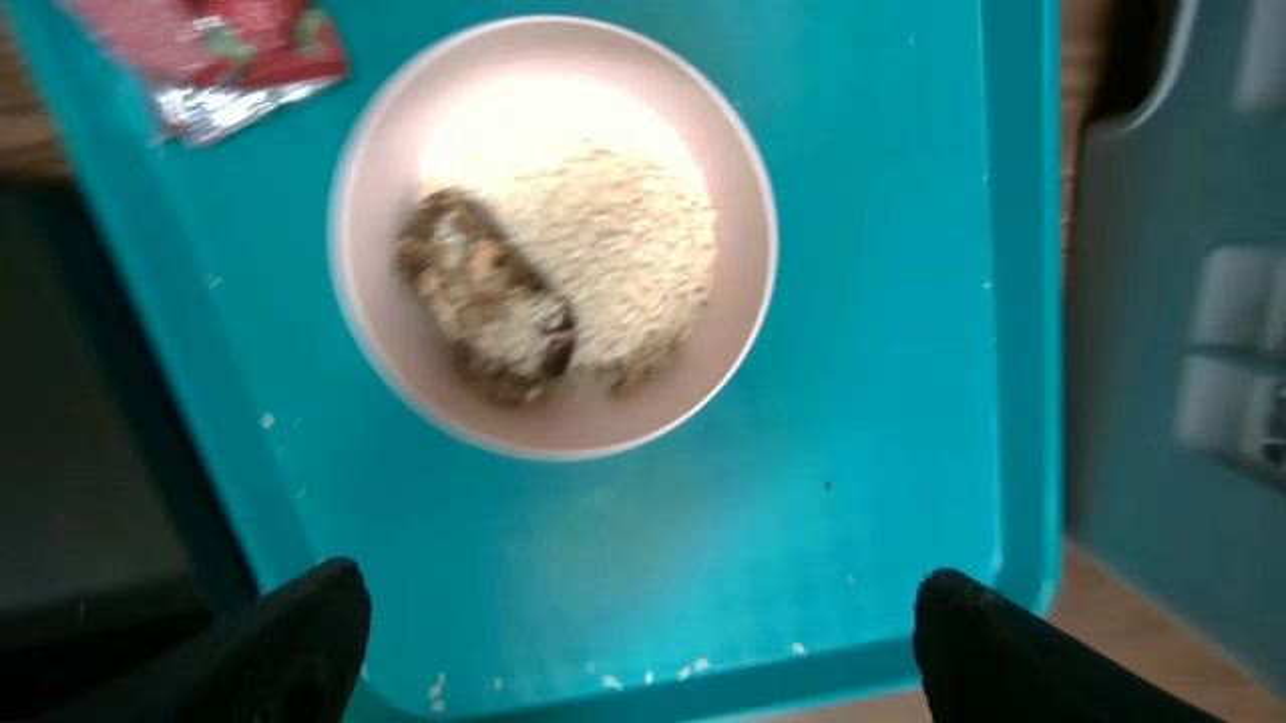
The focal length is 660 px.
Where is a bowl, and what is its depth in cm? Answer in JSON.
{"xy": [533, 49], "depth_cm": 17.7}
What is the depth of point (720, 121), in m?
0.181
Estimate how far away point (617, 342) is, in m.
0.213
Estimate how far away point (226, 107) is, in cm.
19.9
